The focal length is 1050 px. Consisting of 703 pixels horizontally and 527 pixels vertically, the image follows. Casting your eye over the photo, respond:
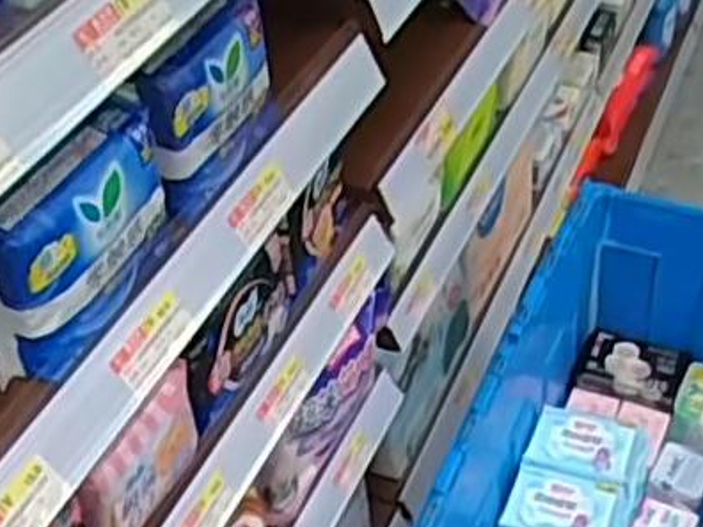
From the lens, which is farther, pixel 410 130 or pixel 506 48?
pixel 506 48

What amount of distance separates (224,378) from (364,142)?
24.0 centimetres

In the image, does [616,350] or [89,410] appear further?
[616,350]

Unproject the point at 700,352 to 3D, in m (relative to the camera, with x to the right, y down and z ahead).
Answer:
(0.425, 0.108, 1.250)

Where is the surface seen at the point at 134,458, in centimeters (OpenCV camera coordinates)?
(-13.2, 12.0, 64.8)

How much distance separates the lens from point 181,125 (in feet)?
2.018

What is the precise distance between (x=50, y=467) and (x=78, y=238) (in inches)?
4.64

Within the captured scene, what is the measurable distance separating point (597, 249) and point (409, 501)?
1.209 feet

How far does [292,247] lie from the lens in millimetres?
811

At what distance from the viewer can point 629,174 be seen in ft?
6.957

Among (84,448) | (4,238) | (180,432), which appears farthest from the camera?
(180,432)

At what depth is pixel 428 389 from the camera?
1270 millimetres

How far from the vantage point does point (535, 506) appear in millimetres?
1048

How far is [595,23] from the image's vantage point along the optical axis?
5.428 feet

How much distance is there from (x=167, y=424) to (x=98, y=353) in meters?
0.102

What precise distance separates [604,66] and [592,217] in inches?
24.91

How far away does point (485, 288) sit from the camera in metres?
1.354

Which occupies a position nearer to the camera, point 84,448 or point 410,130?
point 84,448

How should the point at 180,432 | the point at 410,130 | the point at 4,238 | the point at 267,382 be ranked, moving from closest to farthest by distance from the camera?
1. the point at 4,238
2. the point at 180,432
3. the point at 267,382
4. the point at 410,130

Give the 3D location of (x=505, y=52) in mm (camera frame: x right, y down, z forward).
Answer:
(160, -217, 1097)

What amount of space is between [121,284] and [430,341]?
2.329ft

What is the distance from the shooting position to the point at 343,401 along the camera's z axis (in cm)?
90.0

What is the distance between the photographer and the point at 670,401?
1.222 meters
